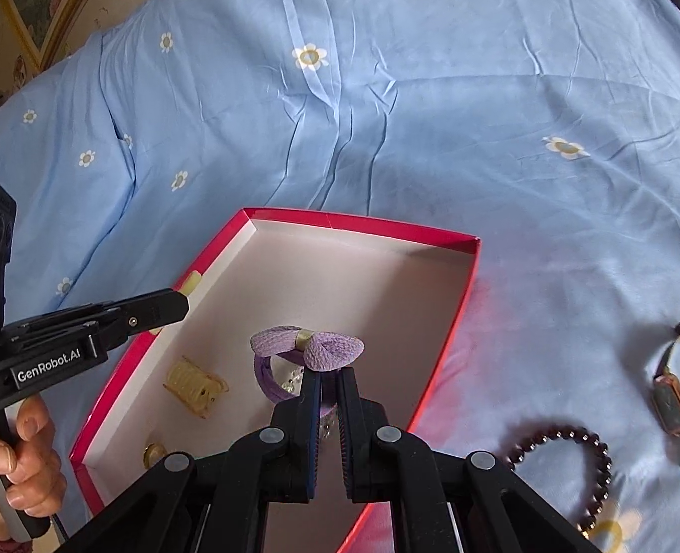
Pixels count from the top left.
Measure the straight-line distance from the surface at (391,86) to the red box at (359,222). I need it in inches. Close to 9.2 inches.
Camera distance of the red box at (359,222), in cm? 21.7 centimetres.
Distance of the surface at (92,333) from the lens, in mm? Roughly 96 millimetres from the viewpoint.
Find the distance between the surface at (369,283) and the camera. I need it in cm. Depth: 20.7 centimetres.
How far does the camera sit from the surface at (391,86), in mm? Depth: 329 millimetres.
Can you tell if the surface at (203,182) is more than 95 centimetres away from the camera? no
